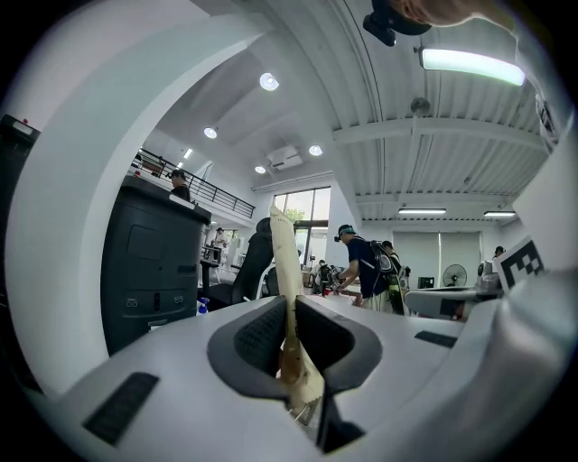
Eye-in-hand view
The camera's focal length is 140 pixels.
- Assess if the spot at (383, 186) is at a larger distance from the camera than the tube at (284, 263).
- yes
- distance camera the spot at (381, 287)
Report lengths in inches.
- approximately 40.4 inches
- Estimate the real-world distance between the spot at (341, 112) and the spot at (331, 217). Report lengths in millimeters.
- approximately 3778 millimeters
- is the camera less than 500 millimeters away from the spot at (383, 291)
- no
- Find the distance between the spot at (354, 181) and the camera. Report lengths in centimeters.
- approximately 246.0 centimeters
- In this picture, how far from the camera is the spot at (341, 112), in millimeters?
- approximately 1230 millimeters
